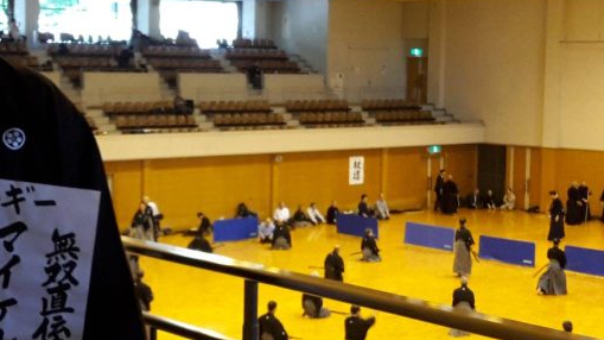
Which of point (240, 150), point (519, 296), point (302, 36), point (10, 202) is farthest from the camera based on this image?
point (302, 36)

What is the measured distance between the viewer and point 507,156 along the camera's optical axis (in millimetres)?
35369

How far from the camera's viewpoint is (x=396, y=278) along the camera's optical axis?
21.4 m

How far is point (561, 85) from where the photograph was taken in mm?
33739

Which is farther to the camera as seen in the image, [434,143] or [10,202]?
[434,143]

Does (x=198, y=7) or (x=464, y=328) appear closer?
(x=464, y=328)

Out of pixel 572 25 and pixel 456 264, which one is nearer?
pixel 456 264

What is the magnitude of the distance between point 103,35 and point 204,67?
431cm

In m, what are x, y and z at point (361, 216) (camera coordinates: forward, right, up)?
(26.94, 1.54, -1.23)

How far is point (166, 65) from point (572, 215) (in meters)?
13.6

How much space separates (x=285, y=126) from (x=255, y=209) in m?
2.86

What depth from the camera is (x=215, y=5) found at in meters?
39.0

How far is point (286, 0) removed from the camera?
123 ft

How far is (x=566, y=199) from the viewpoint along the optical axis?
3347 cm

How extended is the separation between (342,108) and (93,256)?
3243 cm

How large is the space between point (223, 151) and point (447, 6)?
460 inches

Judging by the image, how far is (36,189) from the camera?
6.04ft

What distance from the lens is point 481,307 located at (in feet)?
62.4

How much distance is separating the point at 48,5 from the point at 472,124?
50.1ft

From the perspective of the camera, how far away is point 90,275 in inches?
76.0

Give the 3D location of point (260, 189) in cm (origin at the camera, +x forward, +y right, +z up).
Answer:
(3054, -126, -59)

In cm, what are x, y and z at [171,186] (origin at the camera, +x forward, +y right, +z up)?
(2805, -365, -45)

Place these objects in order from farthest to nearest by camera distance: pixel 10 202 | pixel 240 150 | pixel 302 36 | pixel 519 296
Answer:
pixel 302 36 > pixel 240 150 > pixel 519 296 > pixel 10 202
